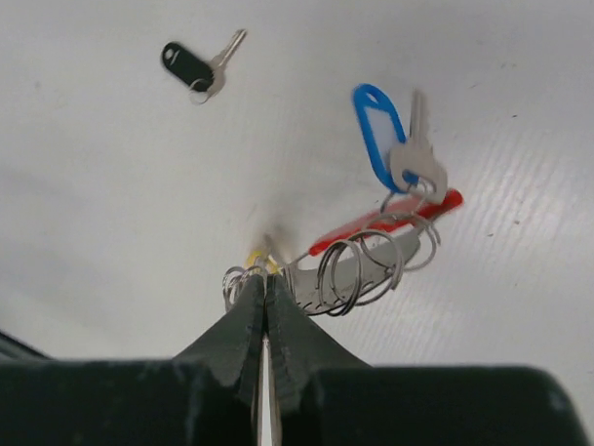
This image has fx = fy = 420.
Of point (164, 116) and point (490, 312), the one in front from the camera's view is point (490, 312).
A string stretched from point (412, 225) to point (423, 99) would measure 81 millimeters.
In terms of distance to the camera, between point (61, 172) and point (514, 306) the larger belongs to point (61, 172).
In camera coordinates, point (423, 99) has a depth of 271 millimeters.
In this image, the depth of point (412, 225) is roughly 287 millimeters.
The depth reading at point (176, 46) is 311 millimeters.
